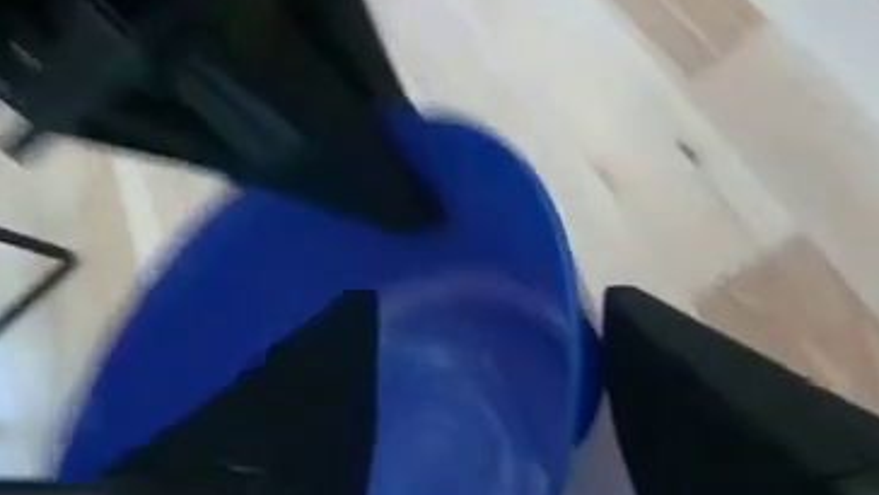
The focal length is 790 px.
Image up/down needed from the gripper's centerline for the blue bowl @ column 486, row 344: Down.
